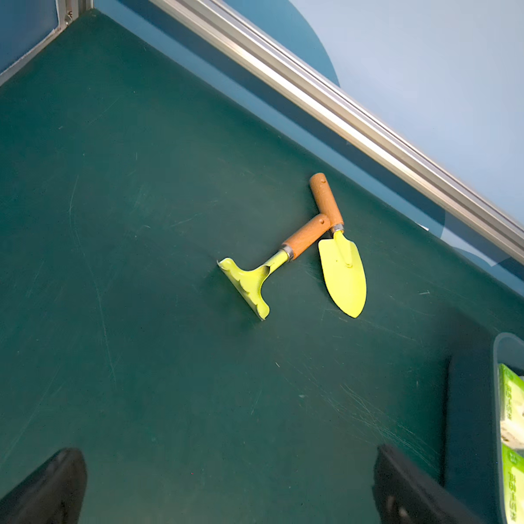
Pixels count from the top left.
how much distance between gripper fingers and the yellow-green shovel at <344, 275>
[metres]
0.298 metres.

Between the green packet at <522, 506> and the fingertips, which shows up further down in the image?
The green packet at <522, 506>.

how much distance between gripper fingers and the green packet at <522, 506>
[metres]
0.366 metres.

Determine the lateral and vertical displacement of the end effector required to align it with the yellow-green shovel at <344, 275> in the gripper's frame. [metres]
0.138 metres right and 0.070 metres down.

